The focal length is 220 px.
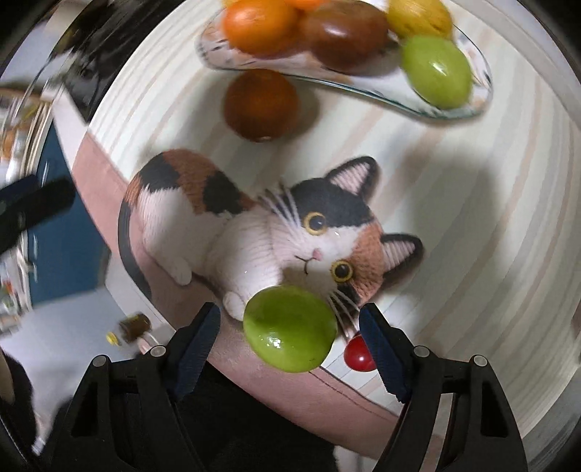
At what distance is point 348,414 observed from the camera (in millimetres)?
166

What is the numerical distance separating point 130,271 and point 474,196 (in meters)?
0.343

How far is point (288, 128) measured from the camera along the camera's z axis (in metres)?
0.135

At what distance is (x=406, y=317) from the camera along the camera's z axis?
149 millimetres

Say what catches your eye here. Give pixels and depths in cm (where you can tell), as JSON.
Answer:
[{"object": "cat mat", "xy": [254, 232], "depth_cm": 17.0}, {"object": "fruit plate", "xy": [472, 105]}]

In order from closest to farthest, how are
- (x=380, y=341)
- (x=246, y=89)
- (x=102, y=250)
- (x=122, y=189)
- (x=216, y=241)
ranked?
(x=380, y=341), (x=246, y=89), (x=216, y=241), (x=122, y=189), (x=102, y=250)

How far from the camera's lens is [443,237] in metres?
0.137

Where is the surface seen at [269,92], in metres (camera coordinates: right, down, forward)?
(-0.011, -0.092, 0.111)

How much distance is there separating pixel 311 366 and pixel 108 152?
34.2cm

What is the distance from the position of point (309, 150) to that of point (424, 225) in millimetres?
101

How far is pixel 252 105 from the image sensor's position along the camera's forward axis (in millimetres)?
114

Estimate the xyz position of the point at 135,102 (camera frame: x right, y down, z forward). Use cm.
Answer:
(-20.1, -19.0, 19.6)

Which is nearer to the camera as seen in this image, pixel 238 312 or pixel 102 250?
pixel 238 312

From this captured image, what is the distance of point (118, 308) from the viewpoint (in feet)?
4.203

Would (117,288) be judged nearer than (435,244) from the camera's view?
No

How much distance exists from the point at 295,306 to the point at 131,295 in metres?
1.590

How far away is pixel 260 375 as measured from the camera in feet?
0.598

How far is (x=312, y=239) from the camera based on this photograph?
0.161 metres
